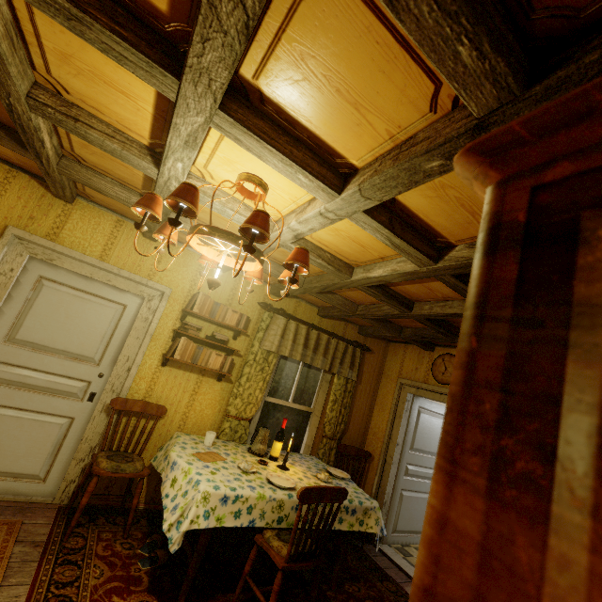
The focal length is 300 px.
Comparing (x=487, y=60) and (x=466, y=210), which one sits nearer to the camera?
(x=487, y=60)

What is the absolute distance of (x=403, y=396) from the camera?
4.67m

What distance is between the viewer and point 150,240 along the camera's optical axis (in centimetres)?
346

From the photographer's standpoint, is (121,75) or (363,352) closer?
(121,75)

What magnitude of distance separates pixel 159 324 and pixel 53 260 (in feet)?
3.86

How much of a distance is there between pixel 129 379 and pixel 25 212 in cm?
192

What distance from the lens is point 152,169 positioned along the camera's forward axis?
6.32 ft

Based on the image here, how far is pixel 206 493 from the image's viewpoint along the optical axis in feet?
7.49

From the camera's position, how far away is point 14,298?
2.88 meters

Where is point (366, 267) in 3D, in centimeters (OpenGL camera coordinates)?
(56, 29, -257)

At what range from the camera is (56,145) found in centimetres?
220

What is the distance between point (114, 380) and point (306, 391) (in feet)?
8.15

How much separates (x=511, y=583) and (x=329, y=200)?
1.62 metres

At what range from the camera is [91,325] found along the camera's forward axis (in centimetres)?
318

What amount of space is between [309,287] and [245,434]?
2038 millimetres

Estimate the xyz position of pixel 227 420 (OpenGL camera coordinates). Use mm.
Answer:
(-905, -1469, -3688)

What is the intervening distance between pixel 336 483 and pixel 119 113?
12.5ft

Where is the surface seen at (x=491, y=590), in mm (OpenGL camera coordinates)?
(138, -210, -218)

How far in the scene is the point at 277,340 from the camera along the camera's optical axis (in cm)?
397

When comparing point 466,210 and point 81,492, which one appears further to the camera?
point 81,492

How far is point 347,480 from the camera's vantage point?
11.9 feet

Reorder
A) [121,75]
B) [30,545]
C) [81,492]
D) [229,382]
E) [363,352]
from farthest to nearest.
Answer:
[363,352] → [229,382] → [81,492] → [30,545] → [121,75]

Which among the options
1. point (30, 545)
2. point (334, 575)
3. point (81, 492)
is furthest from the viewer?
point (334, 575)
